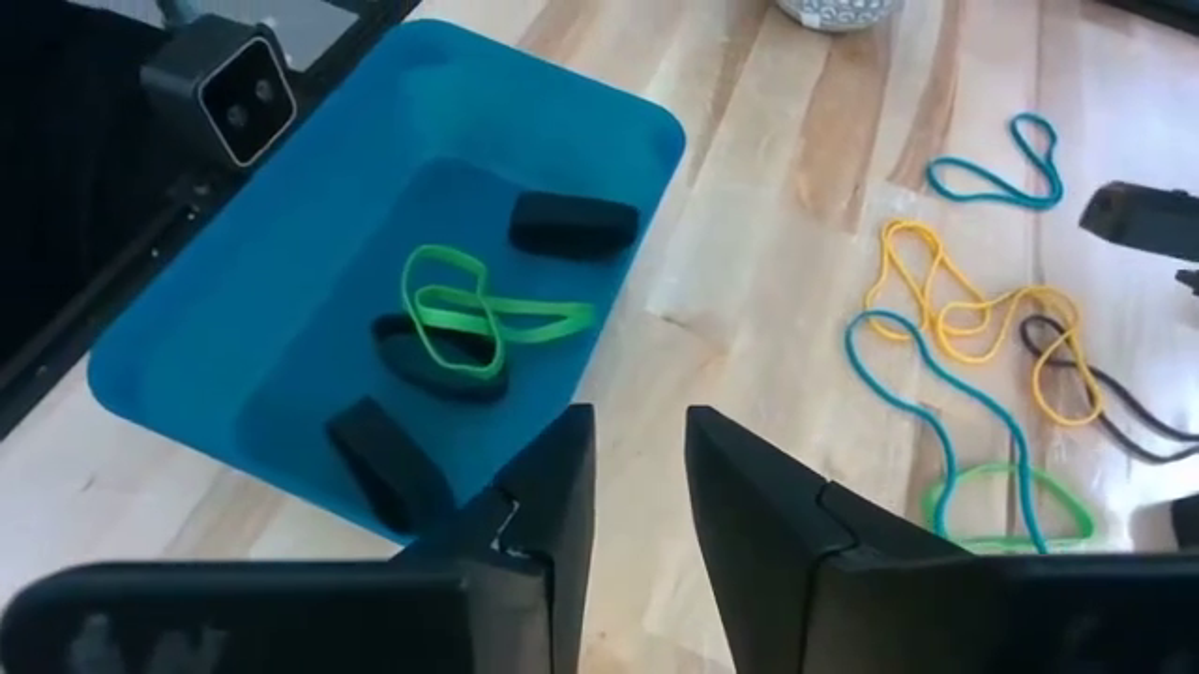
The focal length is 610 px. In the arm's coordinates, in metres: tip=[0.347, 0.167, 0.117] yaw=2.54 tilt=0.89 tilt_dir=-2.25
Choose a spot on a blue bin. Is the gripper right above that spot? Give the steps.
Blue bin: pixel (459, 124)
Where the gripper would land: (593, 564)
Error right in the picture ≈ -0.066 m
Error up in the picture ≈ 0.188 m
Picture right, in the arm's axes = (cos(yaw), sin(yaw)) = (cos(2.54), sin(2.54)) = (-0.824, 0.566)
Picture up, in the arm's axes = (-sin(yaw), cos(yaw)) = (-0.566, -0.824)
Move = error right · picture right + error up · picture up = -0.066 · (-0.824, 0.566) + 0.188 · (-0.566, -0.824) = (-0.052, -0.192) m
Goal = tip + move = (0.347, 0.167) + (-0.052, -0.192) = (0.295, -0.025) m
Length of the move = √((-0.052)² + (-0.192)²) = 0.199 m
Lined up (within 0.02 m)? 0.199 ≥ 0.02, so no
